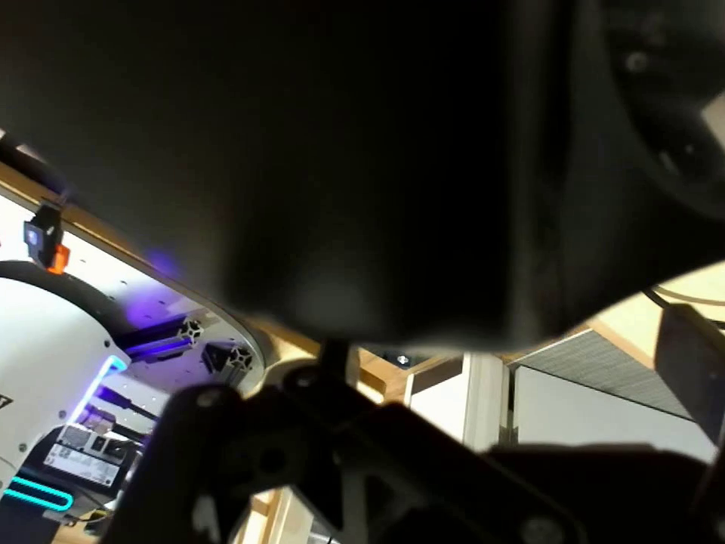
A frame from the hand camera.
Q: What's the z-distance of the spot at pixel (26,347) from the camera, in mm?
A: 533 millimeters.
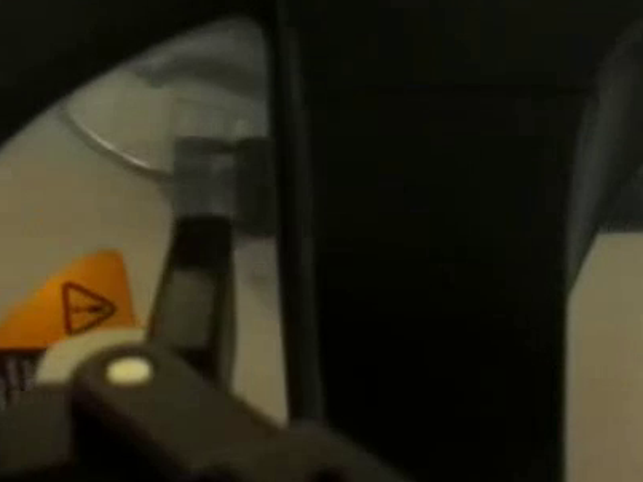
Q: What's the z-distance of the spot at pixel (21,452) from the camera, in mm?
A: 113 millimeters.
